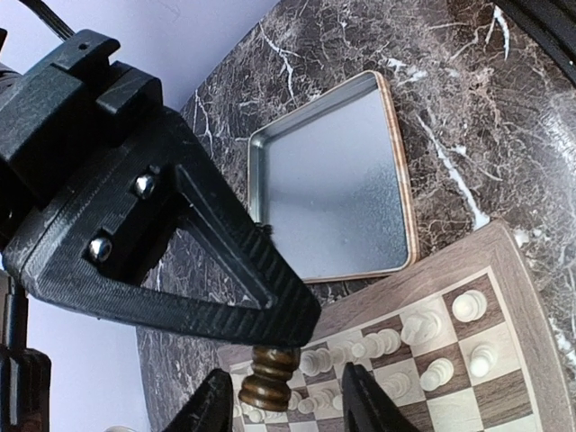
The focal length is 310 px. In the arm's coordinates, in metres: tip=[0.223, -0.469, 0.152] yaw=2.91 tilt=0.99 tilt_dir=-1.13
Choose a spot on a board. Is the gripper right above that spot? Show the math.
Board: at (523, 395)
Going straight down, the gripper lands at: (287, 380)
Error right in the image ≈ 0.069 m
Error up in the image ≈ -0.037 m
Image right, in the arm's axes = (cos(yaw), sin(yaw)) = (cos(2.91), sin(2.91)) = (-0.973, 0.230)
Image up, in the arm's axes = (-sin(yaw), cos(yaw)) = (-0.230, -0.973)
Move = error right · image right + error up · image up = 0.069 · (-0.973, 0.230) + (-0.037) · (-0.230, -0.973) = (-0.059, 0.052) m
Goal = tip + move = (0.223, -0.469) + (-0.059, 0.052) = (0.164, -0.417) m
Length of the move = √((-0.059)² + 0.052²) = 0.079 m
Lined up (within 0.02 m)? 0.079 ≥ 0.02, so no
